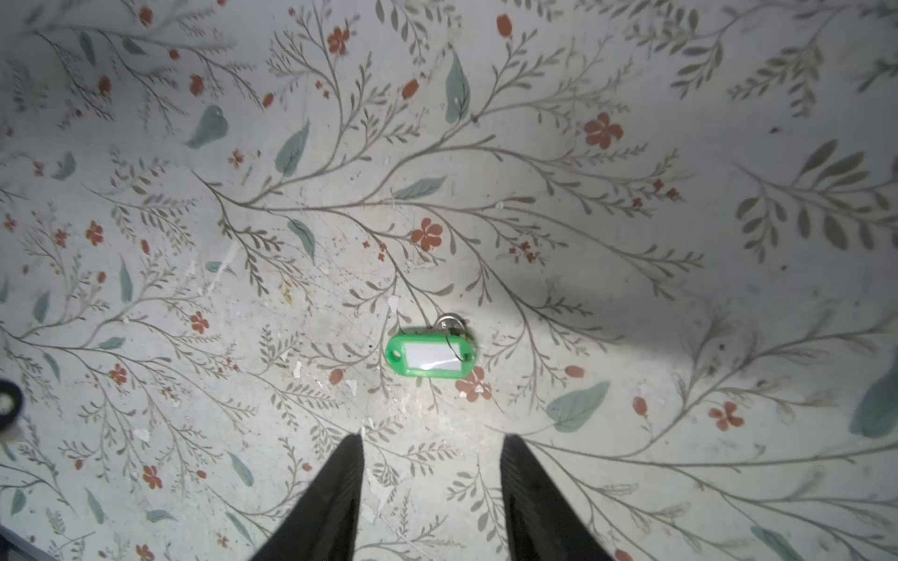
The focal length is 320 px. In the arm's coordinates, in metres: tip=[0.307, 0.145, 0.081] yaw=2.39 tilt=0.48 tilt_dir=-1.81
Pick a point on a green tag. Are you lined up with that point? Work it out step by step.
Green tag: at (431, 356)
Spot straight below the gripper: (462, 373)
Offset right in the picture ≈ -0.017 m
Offset up in the picture ≈ 0.008 m
Picture right, in the arm's axes = (cos(yaw), sin(yaw)) = (cos(2.39), sin(2.39)) = (-0.731, 0.683)
Picture up, in the arm's axes = (-sin(yaw), cos(yaw)) = (-0.683, -0.731)
Move = offset right × picture right + offset up × picture up = -0.017 × (-0.731, 0.683) + 0.008 × (-0.683, -0.731) = (0.007, -0.017) m
Target = tip + move = (0.307, 0.145) + (0.007, -0.017) = (0.314, 0.128) m
Distance to move = √(0.007² + (-0.017)²) = 0.018 m
Lined up (within 0.02 m)? 0.018 < 0.02, so yes
